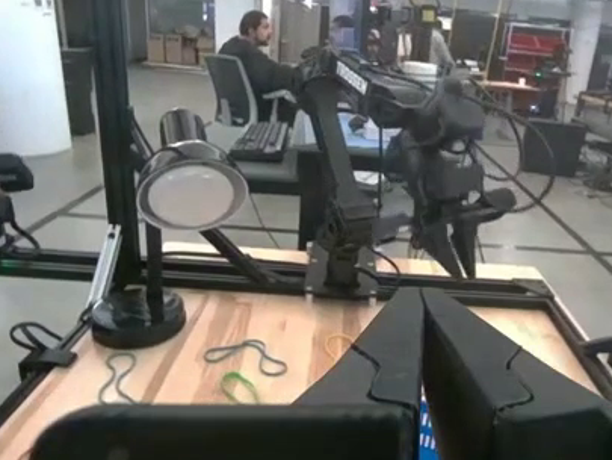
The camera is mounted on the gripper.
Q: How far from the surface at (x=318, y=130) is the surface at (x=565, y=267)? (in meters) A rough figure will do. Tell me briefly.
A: The surface at (x=565, y=267) and the surface at (x=318, y=130) sit about 2.7 meters from each other.
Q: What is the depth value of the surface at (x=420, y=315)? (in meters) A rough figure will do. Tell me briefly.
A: The surface at (x=420, y=315) is at a depth of 0.1 meters.
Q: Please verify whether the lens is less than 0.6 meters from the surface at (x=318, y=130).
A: nope
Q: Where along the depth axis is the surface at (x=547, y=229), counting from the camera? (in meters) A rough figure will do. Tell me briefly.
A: Relative to the camera, the surface at (x=547, y=229) sits at a depth of 3.5 meters.
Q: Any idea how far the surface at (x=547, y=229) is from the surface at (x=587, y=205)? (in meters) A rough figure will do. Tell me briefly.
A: The Euclidean distance from the surface at (x=547, y=229) to the surface at (x=587, y=205) measures 0.9 meters.
